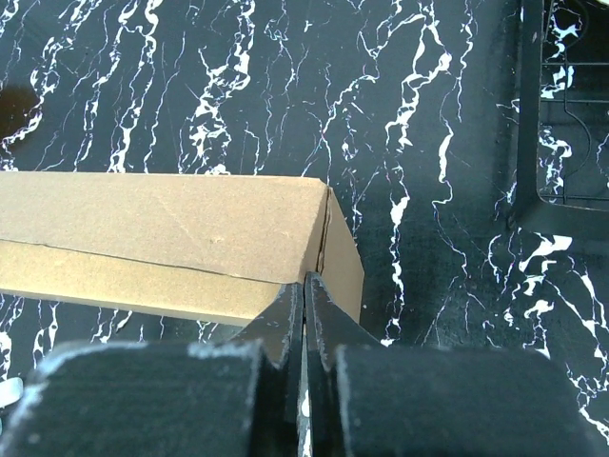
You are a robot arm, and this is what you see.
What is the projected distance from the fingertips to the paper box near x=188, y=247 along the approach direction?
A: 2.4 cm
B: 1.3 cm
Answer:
A
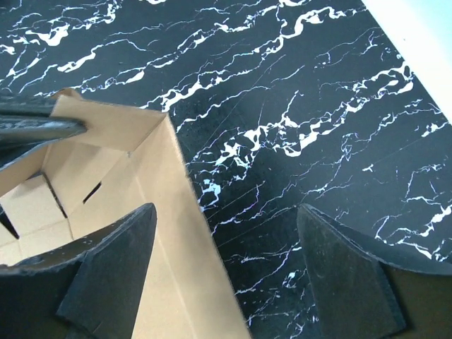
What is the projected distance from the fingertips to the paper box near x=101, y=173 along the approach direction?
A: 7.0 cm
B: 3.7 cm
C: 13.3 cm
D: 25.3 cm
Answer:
A
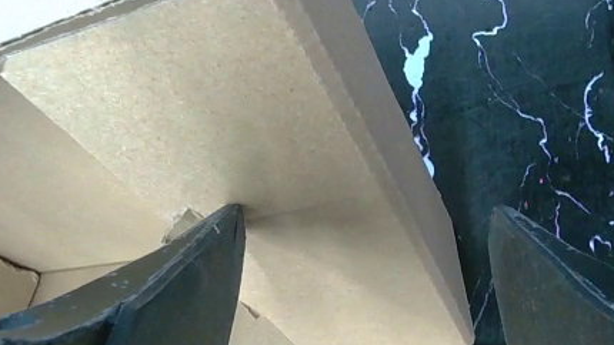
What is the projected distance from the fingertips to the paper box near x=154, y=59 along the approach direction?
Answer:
0.6 cm
